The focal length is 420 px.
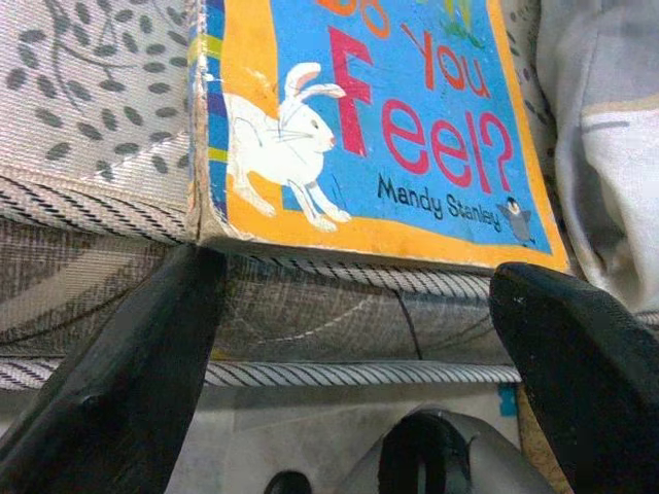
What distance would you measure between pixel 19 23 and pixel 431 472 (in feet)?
1.03

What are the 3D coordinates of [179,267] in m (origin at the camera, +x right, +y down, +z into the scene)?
(-0.031, 0.004, 0.083)

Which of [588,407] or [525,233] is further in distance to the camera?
[525,233]

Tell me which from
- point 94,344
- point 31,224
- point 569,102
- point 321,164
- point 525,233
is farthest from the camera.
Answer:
point 569,102

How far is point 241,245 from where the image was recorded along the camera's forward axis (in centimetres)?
9.1

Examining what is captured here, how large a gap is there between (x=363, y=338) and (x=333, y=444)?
55.5 cm

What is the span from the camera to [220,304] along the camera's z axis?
0.09m

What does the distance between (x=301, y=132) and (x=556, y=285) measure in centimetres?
6.8

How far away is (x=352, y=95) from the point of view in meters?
0.12

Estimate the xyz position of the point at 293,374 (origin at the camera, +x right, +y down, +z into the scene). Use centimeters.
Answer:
(-1.6, 4.9, 16.3)

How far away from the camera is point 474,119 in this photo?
168 millimetres

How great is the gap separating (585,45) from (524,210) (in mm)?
89

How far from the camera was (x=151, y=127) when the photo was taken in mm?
95

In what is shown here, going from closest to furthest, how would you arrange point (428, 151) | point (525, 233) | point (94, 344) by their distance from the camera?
point (94, 344) < point (428, 151) < point (525, 233)

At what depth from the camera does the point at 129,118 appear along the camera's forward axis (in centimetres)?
9.4

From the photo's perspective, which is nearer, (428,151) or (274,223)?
(274,223)

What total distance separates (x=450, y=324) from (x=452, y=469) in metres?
0.17

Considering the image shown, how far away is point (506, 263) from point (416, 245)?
3.0cm

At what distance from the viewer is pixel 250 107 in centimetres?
9.8

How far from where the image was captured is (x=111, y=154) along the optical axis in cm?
9.0

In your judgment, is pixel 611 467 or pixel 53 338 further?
pixel 53 338

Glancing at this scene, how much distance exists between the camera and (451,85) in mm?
163

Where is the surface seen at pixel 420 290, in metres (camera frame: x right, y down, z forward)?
(0.027, 0.014, 0.134)
